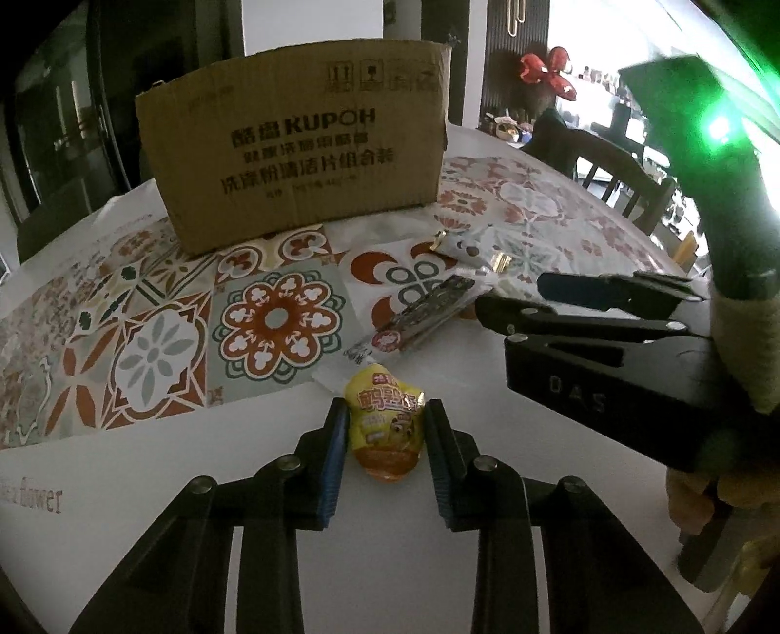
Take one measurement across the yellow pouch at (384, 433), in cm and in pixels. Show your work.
Physical size: about 4.6 cm
Endpoints: (384, 367), (384, 481)
Size in the image = 481 - 367 = 114 px
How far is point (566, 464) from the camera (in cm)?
11.2
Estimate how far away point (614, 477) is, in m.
0.104
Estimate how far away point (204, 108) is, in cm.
12.8
